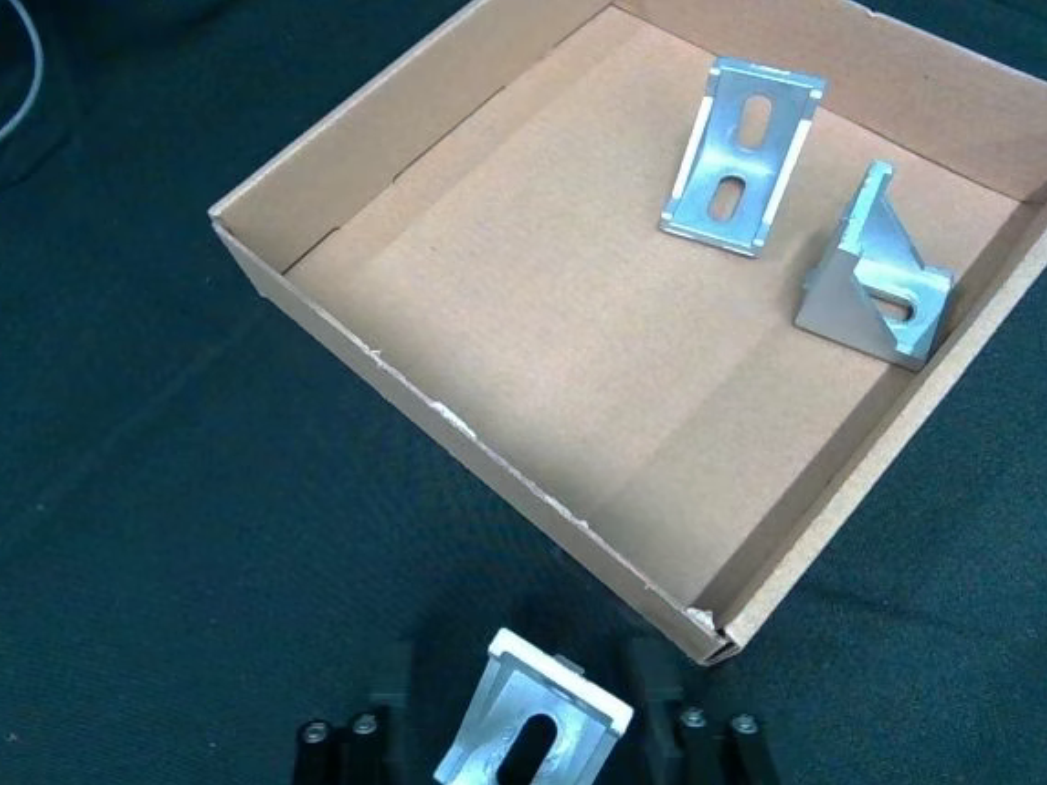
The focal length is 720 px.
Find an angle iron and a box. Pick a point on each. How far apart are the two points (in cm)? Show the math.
Angle iron: pixel (523, 751), depth ≈ 19.1 cm
Box: pixel (419, 404), depth ≈ 20.5 cm
Difference in the image plane ≈ 9.7 cm
Depth difference = 20.5 - 19.1 = 1.4 cm
Total distance = √(difference in the image plane² + depth difference²) = √(9.7² + 1.4²) = 9.8 cm
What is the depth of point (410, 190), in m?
0.276
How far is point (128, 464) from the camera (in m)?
0.242
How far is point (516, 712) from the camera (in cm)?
18.9
